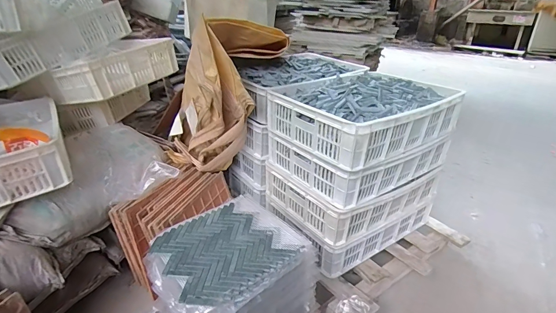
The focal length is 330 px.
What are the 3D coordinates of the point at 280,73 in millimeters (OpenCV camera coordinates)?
(9, -325, 1309)

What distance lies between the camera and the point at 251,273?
2.624ft

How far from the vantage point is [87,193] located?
39.73 inches

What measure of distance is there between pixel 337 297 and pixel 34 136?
100.2cm

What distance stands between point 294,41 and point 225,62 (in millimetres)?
1759

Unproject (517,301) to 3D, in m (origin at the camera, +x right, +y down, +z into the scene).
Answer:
(0.867, 0.523, 1.211)

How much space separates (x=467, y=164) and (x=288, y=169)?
1605 mm

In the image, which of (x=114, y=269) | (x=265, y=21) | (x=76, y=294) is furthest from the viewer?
(x=265, y=21)

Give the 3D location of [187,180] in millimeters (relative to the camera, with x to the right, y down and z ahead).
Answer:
(-331, 88, 1216)

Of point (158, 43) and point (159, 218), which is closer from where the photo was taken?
point (159, 218)

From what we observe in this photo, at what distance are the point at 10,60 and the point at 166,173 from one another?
526 millimetres

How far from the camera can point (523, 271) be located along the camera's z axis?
1349 millimetres

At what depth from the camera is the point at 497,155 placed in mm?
2389

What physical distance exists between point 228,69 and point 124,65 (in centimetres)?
36.2

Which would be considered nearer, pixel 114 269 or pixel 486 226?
pixel 114 269

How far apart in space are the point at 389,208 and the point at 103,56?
1.080 meters

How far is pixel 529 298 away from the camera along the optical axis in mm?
1217

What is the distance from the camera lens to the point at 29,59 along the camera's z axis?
0.938 metres

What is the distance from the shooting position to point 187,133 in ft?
4.765

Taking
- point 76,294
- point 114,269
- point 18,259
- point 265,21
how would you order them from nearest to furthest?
point 18,259 → point 76,294 → point 114,269 → point 265,21

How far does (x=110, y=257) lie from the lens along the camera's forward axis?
1115 mm

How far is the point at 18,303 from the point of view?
74.3 centimetres
